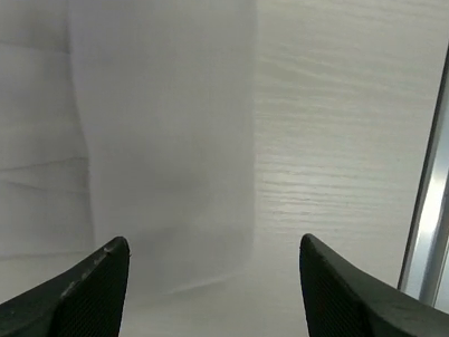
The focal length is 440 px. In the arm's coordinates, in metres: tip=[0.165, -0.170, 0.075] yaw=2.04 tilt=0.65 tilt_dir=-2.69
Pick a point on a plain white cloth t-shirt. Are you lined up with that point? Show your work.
Plain white cloth t-shirt: at (153, 88)
Going straight down, the gripper lands at: (210, 195)
Gap right in the picture ≈ -0.025 m
Gap up in the picture ≈ 0.052 m
Picture right, in the arm's axes = (cos(yaw), sin(yaw)) = (cos(2.04), sin(2.04)) = (-0.452, 0.892)
Picture up, in the arm's axes = (-sin(yaw), cos(yaw)) = (-0.892, -0.452)
Move = gap right * picture right + gap up * picture up = -0.025 * (-0.452, 0.892) + 0.052 * (-0.892, -0.452) = (-0.035, -0.046) m
Target = tip + move = (0.165, -0.170) + (-0.035, -0.046) = (0.130, -0.216) m
Length of the move = sqrt((-0.035)^2 + (-0.046)^2) = 0.058 m
Lined up (within 0.02 m)? 0.058 >= 0.02, so no
